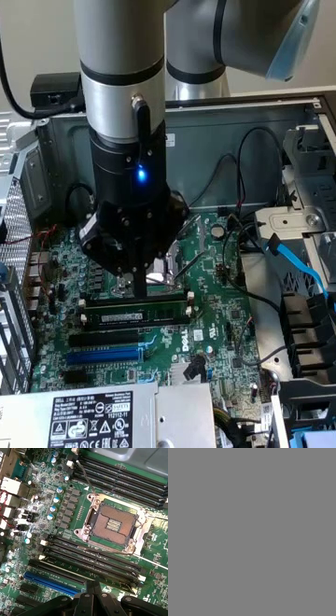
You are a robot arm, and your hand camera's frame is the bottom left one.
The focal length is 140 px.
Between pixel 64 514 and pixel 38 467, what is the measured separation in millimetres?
83

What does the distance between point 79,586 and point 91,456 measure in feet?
0.656

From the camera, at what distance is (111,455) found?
20.4cm

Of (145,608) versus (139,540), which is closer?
(145,608)

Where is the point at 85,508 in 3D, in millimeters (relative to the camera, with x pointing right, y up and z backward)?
(3, 35, -209)

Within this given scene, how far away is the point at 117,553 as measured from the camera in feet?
0.688

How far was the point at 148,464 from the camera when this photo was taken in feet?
0.628

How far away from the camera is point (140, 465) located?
199mm

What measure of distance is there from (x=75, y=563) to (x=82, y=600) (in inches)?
4.59

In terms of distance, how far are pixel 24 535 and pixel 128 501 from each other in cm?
16.7

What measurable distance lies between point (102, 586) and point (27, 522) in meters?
0.153

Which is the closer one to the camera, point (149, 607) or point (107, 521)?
point (149, 607)

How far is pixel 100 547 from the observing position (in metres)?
0.212

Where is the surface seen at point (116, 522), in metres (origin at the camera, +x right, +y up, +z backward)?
(0.049, 0.013, -0.209)

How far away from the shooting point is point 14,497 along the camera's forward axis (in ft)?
0.625

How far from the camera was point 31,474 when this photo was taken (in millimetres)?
209

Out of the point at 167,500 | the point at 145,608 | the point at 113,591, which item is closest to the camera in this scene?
the point at 145,608

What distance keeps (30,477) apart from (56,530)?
0.091m

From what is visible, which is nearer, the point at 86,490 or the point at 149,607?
the point at 149,607

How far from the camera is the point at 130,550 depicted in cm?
20.4

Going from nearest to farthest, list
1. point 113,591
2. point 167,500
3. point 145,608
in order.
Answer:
point 145,608 < point 167,500 < point 113,591

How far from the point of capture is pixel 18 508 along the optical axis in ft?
0.695

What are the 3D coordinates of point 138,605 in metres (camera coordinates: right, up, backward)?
(0.036, -0.049, -0.090)
